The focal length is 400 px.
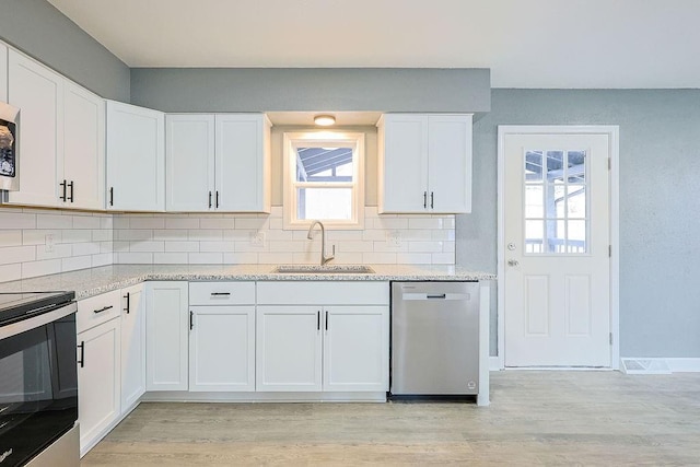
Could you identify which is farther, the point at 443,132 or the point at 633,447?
the point at 443,132

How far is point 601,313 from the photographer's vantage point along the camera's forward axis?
3455 mm

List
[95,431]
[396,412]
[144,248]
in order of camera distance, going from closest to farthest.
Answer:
[95,431] → [396,412] → [144,248]

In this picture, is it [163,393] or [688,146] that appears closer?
[163,393]

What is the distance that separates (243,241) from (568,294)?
110 inches

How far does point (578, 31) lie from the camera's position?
250cm

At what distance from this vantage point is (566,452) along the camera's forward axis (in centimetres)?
217

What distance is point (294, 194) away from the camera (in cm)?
343

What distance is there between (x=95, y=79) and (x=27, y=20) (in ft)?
1.93

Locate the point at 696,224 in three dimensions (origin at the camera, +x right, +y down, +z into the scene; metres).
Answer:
(2.96, -0.07, 3.47)

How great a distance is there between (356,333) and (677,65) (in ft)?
10.1

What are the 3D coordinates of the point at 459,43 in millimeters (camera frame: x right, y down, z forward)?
(712, -1234, 2625)

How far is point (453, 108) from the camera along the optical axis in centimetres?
299

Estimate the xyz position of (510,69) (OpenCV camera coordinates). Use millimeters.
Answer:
(1209, -1237, 3055)

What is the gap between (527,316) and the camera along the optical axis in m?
3.45

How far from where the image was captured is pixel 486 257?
345cm

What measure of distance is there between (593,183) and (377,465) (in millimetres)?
2872

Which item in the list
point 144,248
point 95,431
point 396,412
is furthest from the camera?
point 144,248

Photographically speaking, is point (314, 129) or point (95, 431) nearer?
point (95, 431)

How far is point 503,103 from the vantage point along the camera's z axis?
136 inches

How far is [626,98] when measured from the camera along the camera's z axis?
347 cm

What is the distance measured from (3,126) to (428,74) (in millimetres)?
2535

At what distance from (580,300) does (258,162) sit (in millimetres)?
2895
